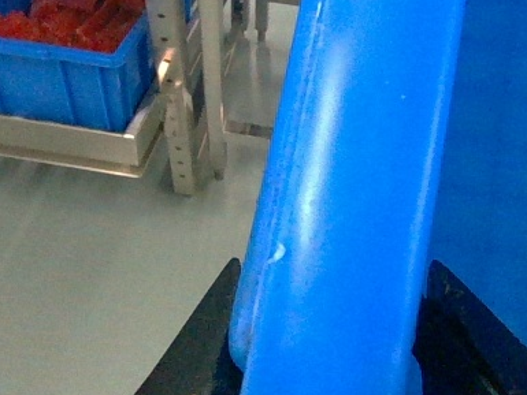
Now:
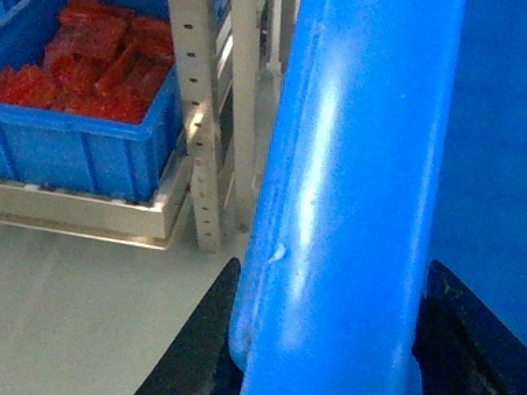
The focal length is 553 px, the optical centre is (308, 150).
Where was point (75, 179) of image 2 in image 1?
[56, 108]
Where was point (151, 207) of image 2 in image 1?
[125, 134]
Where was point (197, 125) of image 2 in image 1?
[167, 61]
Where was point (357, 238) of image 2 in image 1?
moved
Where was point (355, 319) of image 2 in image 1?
moved
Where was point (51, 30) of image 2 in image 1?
out of view
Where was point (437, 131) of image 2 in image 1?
on the gripper
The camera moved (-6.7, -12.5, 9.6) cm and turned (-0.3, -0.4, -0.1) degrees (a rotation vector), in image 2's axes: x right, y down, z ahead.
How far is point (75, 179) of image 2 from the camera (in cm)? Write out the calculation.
Same point in image 1: (56, 108)
Lens distortion: small
With the camera's turn undone = (56, 108) rotated by (0.3, 0.4, 0.1) degrees = (61, 105)
Shift in y = 105 - 179 = -74 px
Pixels from centre = 105 - 150 = -45 px
Depth = (focal length * move down - pixels from centre * move ahead) / shift = (553 * (-12.5) - (-45) * 9.6) / (-74) = (-6912.5 - (-432)) / (-74) = -6480.5 / (-74) = 87.6 cm
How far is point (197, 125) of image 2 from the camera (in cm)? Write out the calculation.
Same point in image 1: (167, 61)
Lens distortion: small
With the camera's turn undone = (167, 61) rotated by (0.3, 0.4, 0.1) degrees = (171, 58)
Shift in y = 58 - 125 = -67 px
Pixels from centre = 58 - 150 = -92 px
Depth = (focal length * move down - pixels from centre * move ahead) / shift = (553 * (-12.5) - (-92) * 9.6) / (-67) = (-6912.5 - (-883.2)) / (-67) = -6029.3 / (-67) = 90.0 cm
